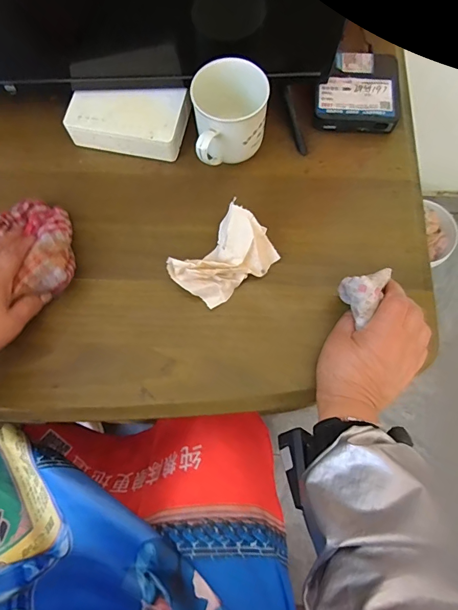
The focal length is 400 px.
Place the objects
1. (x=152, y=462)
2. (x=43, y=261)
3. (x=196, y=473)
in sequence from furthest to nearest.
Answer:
(x=152, y=462)
(x=196, y=473)
(x=43, y=261)

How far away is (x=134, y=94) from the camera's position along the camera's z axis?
46.6 cm

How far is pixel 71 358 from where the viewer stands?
418mm

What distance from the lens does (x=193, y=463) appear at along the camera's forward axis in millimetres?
449

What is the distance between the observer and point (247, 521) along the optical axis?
1.367ft

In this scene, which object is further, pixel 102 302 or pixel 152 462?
pixel 152 462

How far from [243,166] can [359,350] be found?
25.7 centimetres

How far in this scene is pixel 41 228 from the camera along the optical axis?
1.408 ft

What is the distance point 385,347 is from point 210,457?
0.756 feet

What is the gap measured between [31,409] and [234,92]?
0.38 m

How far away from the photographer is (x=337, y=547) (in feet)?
0.87

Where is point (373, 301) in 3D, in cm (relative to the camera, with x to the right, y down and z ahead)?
(13.4, -0.3, 37.4)

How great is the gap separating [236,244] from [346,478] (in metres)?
0.24

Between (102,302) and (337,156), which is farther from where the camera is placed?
(337,156)

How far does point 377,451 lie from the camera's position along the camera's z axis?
29.8 cm

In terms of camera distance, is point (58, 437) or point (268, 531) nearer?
point (268, 531)

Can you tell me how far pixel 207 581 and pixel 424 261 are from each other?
0.39 meters

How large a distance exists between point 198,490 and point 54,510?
0.16 m

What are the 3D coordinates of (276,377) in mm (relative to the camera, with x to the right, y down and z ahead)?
(48, 74, 413)

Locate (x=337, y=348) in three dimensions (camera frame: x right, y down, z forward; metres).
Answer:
(0.103, 0.042, 0.384)

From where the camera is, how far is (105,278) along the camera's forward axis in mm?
447

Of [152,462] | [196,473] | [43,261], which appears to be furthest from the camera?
[152,462]

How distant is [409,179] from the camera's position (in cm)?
47.4
